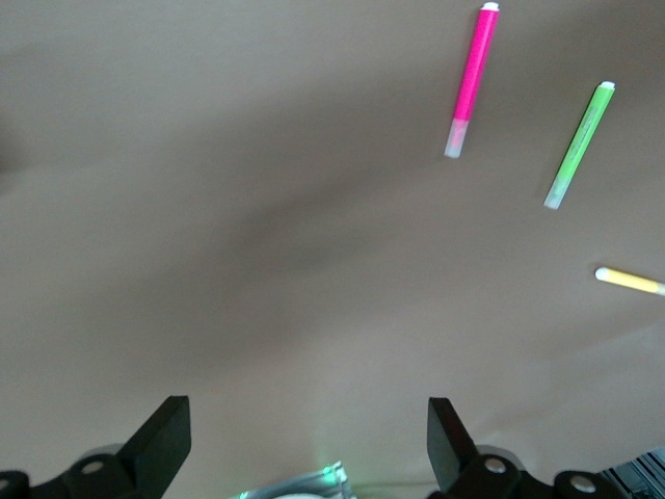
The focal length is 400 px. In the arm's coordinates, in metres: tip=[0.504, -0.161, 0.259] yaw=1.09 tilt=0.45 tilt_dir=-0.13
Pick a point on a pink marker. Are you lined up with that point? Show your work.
Pink marker: at (488, 16)
Going straight down, the gripper lands at: (279, 189)
Offset right in the image: about 0.190 m
Offset up in the image: about 0.143 m
Image right, in the arm's axes = (cos(yaw), sin(yaw)) = (cos(1.09), sin(1.09)) = (0.462, 0.887)
Image up, in the arm's axes = (-sin(yaw), cos(yaw)) = (-0.887, 0.462)
Move = offset right * image right + offset up * image up = 0.190 * (0.462, 0.887) + 0.143 * (-0.887, 0.462) = (-0.039, 0.235) m
Goal = tip + move = (0.504, -0.161) + (-0.039, 0.235) = (0.465, 0.074) m
Distance to move = sqrt((-0.039)^2 + 0.235^2) = 0.238 m
Lined up (within 0.02 m)? 0.238 >= 0.02, so no
